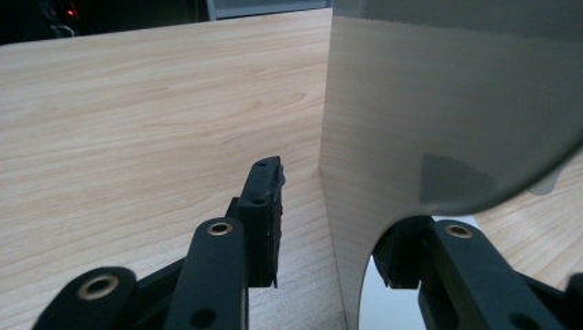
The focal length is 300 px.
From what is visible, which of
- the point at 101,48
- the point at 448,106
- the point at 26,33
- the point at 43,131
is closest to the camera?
the point at 448,106

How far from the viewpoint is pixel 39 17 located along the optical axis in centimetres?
110.9

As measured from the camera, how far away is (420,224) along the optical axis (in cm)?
7.7

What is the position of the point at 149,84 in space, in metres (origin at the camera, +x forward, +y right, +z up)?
(0.286, -0.138, 0.078)

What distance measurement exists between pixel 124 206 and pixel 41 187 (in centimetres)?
6.0

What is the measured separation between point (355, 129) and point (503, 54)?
0.07 m

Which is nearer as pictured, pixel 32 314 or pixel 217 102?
pixel 32 314

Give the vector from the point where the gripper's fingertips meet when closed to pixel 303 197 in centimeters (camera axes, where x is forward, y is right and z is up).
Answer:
(7.3, -0.3, -1.2)

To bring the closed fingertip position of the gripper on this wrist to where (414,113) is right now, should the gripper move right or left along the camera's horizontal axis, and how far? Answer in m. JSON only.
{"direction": "right", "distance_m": 0.020}

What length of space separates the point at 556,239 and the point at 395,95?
6.28 inches

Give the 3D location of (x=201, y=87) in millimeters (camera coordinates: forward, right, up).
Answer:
(284, -86, 75)

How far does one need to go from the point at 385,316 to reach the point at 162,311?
89 millimetres

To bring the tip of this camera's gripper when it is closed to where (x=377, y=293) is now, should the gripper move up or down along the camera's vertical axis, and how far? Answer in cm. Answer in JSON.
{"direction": "down", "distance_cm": 4.7}

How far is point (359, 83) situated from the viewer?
0.11 meters

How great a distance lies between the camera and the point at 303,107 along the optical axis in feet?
0.86

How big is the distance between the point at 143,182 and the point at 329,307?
0.452 feet

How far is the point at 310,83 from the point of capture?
29.4cm

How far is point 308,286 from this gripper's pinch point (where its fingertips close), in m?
0.06

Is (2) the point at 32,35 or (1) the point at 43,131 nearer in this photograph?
(1) the point at 43,131

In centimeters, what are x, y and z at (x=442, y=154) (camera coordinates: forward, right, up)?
(6.2, 3.2, 0.2)

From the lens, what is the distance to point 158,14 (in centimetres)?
140.9

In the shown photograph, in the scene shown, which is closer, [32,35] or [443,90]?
[443,90]

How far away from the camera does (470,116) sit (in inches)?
2.16

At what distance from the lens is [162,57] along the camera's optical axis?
33.3 centimetres

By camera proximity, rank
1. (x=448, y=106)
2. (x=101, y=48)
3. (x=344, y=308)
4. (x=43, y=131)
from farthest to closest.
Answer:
(x=101, y=48) > (x=43, y=131) > (x=344, y=308) > (x=448, y=106)

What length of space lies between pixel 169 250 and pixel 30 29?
1401mm

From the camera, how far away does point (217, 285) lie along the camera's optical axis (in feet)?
0.18
